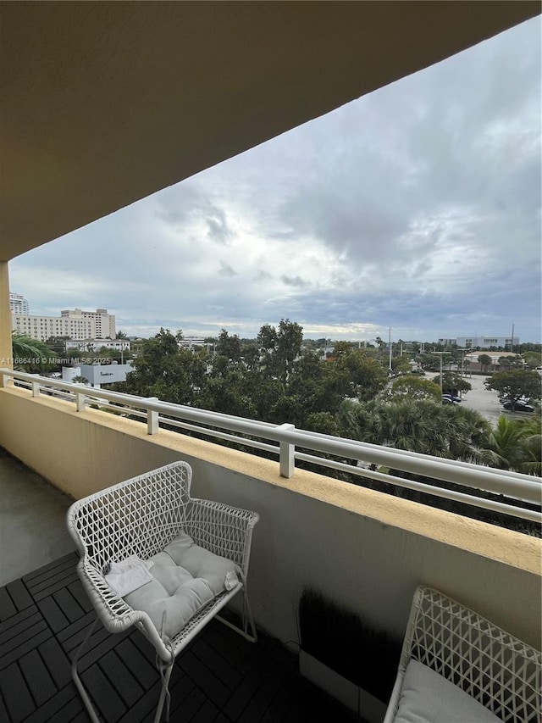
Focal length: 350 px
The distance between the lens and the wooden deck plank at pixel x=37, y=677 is 1.57 m.
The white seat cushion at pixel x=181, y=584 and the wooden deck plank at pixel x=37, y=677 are 0.78 m apart.
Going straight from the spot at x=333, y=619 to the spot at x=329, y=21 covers 2.24 m.
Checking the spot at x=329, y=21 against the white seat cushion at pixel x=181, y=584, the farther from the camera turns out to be the white seat cushion at pixel x=181, y=584.
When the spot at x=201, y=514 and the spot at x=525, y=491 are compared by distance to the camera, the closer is the spot at x=525, y=491.
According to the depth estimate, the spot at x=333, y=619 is 1.50 m from the camera.
